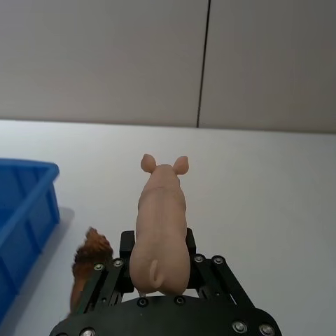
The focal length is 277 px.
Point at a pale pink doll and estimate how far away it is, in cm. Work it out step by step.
Pixel: (160, 218)
Endpoints: (136, 223), (186, 225)
Apparent span = √((186 − 136)² + (225 − 223)²) = 50 px
Real span ≈ 2.8 cm
Distance = focal length × real span ÷ apparent span = 277 × 2.8 ÷ 50 = 15.5 cm
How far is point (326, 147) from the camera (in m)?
0.500
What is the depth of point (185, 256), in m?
0.137
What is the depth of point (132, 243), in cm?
15.5
